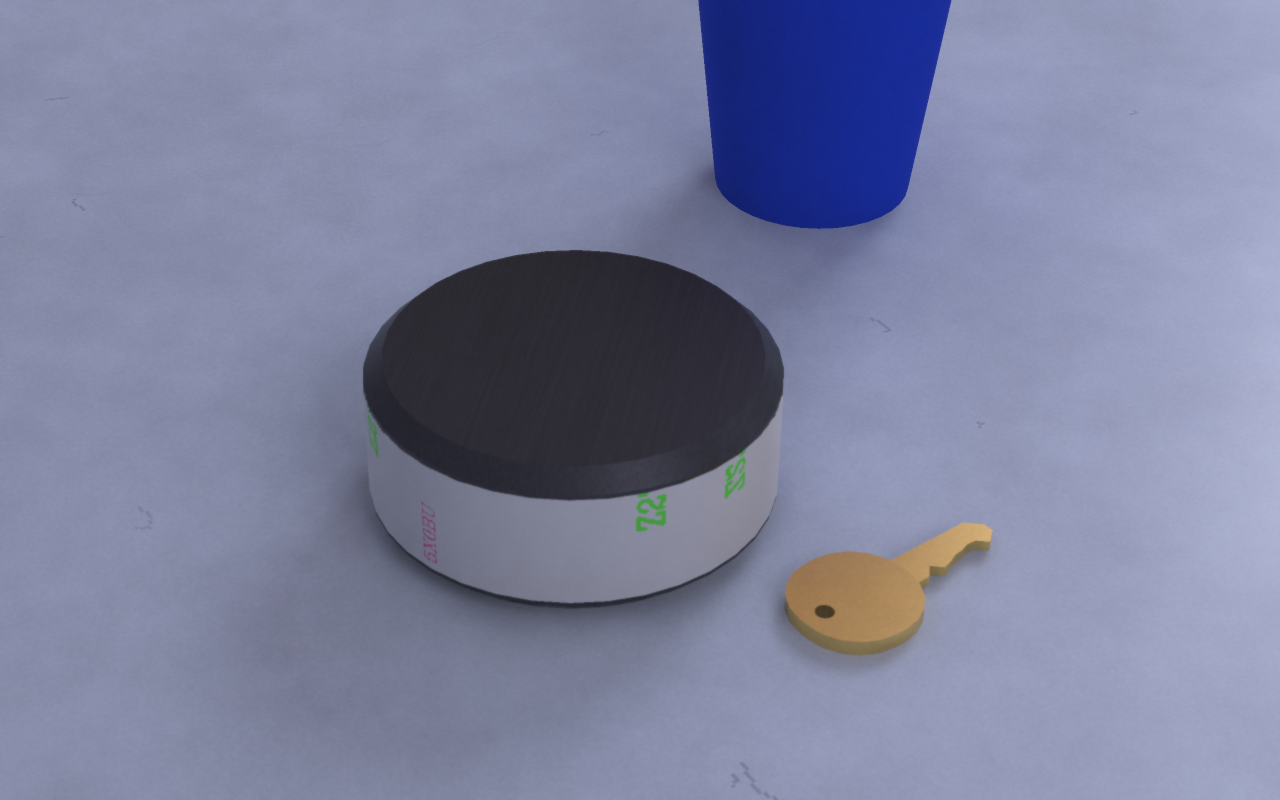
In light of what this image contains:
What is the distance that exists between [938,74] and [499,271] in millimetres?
200

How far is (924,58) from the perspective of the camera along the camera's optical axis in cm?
54.8

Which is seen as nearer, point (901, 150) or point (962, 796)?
point (962, 796)

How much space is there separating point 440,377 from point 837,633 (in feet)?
0.303

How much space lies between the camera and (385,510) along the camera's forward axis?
0.458 m

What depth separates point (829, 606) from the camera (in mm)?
446

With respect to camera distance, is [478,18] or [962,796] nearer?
[962,796]

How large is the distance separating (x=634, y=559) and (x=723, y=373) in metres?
0.043

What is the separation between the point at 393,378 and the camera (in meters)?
0.451

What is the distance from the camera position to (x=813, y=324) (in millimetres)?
533

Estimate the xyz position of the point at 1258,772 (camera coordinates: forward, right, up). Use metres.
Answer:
(0.415, 0.112, -0.068)

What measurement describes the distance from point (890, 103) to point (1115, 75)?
117mm

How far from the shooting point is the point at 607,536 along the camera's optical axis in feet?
1.425

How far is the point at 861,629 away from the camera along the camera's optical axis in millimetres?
440

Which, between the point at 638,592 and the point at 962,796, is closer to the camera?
the point at 962,796

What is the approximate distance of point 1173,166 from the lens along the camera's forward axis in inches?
23.47

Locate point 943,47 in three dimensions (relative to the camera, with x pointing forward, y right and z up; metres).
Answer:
(0.650, 0.086, 0.100)
